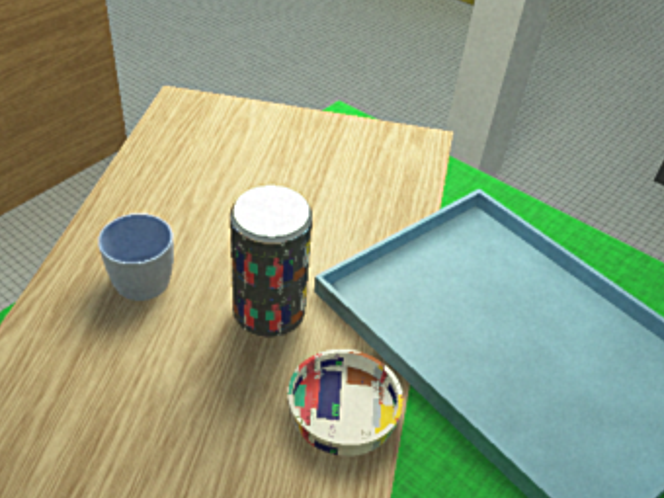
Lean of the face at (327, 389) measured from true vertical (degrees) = 90
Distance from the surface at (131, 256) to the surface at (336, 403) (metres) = 0.249
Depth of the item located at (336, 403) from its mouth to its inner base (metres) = 0.016
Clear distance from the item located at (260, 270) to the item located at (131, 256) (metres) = 0.060
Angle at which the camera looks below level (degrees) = 43
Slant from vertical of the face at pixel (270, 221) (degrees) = 90
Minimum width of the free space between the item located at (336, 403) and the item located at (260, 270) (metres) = 0.042
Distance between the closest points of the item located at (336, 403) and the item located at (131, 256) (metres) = 0.153
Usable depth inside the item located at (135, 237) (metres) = 0.048
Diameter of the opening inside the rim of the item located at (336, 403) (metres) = 0.084
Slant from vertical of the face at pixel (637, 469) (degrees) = 90
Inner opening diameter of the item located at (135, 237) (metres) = 0.063
